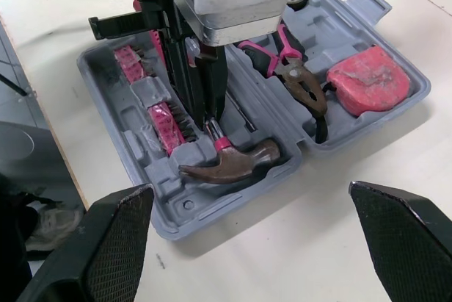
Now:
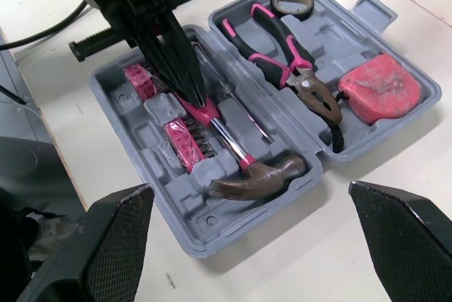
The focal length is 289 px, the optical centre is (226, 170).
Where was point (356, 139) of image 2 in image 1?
[340, 131]
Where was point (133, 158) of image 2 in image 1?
[115, 139]
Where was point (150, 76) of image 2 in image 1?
[139, 59]
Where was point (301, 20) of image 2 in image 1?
[295, 10]
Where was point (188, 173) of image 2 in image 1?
[168, 156]
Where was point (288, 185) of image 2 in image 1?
[265, 173]
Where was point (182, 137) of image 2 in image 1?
[164, 121]
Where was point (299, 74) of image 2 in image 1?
[288, 63]
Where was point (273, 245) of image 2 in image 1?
[248, 233]
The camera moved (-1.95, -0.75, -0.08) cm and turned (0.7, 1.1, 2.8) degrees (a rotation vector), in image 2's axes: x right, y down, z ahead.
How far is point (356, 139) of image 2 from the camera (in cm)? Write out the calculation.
Same point in image 1: (340, 131)
Lens distortion: small
With the camera's turn undone = (340, 131) rotated by (-0.7, -1.1, -2.8) degrees = (332, 130)
Shift in x = 332 − 356 = -24 px
Pixels from centre = 332 − 226 = 106 px
Depth = (focal length × move right − pixels from centre × move ahead) / shift = (289 × (-1.95) − 106 × (-0.08)) / (-24) = (-563.55 − (-8.48)) / (-24) = -555.07 / (-24) = 23.1 cm
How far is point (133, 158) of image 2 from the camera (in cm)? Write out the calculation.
Same point in image 1: (115, 139)
Lens distortion: small
With the camera's turn undone = (115, 139) rotated by (-0.7, -1.1, -2.8) degrees = (107, 148)
Shift in x = 107 − 133 = -26 px
Pixels from centre = 107 − 226 = -119 px
Depth = (focal length × move right − pixels from centre × move ahead) / shift = (289 × (-1.95) − (-119) × (-0.08)) / (-26) = (-563.55 − 9.52) / (-26) = -573.07 / (-26) = 22.0 cm
